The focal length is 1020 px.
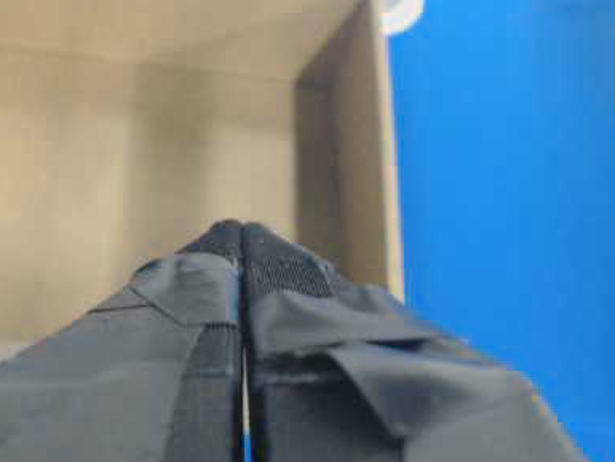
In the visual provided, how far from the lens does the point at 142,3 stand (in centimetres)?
50.3

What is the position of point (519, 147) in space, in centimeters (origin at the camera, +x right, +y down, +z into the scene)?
(11.5, -4.5, 55.7)

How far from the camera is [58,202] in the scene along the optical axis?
47.6 cm

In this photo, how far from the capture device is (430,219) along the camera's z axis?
0.518 meters

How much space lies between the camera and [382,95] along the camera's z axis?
47.1cm

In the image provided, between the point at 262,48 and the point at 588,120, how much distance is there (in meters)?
0.191

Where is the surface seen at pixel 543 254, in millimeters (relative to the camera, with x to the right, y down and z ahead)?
(119, 12, 520)

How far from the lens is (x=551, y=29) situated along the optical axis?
616mm

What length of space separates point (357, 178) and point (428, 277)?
60mm

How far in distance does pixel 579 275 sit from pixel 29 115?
0.287m

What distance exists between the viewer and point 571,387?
0.481 m

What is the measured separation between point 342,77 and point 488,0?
0.449 feet

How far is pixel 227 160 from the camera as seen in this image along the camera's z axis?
51.0 centimetres

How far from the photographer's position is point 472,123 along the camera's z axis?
0.560m

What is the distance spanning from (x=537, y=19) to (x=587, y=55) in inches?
1.44

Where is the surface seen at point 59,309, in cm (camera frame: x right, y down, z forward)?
(-10.9, 3.5, 44.6)

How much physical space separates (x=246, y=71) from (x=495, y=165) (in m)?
0.142

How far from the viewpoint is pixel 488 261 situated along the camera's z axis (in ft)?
1.676

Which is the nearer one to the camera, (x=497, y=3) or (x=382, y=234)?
(x=382, y=234)
